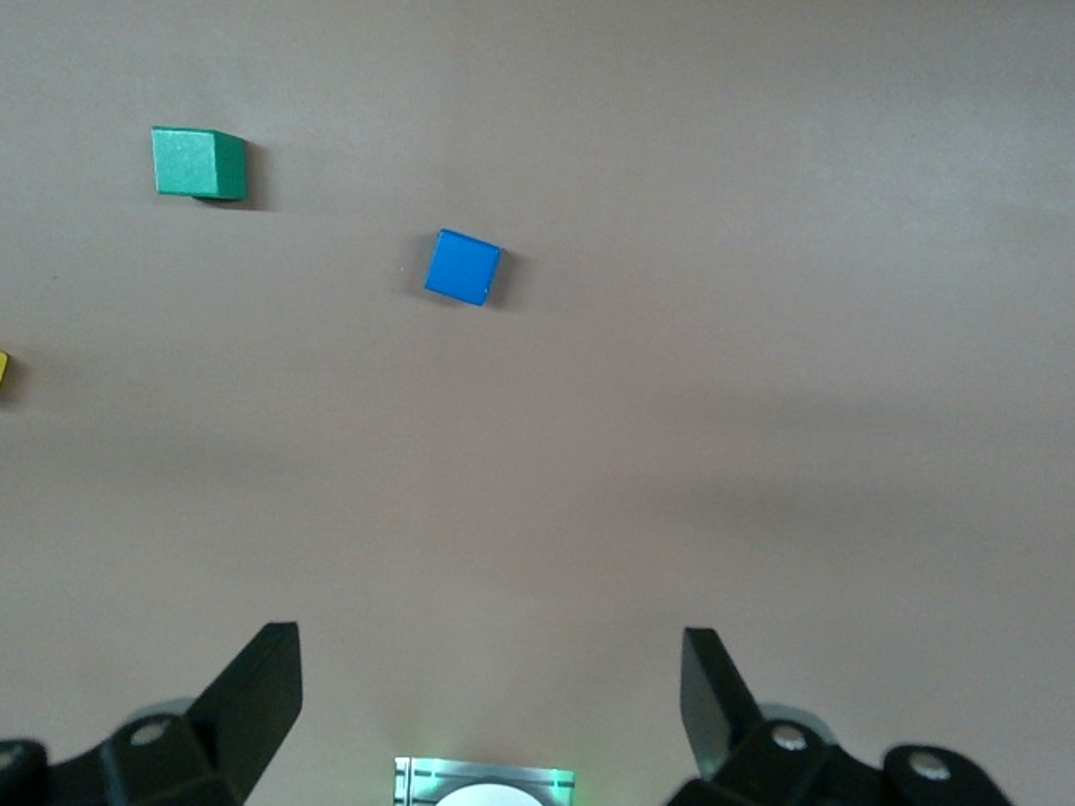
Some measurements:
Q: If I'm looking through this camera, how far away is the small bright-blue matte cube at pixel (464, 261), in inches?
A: Depth: 20.4 inches.
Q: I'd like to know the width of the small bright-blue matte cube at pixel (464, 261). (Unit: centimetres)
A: Probably around 5.1 centimetres.
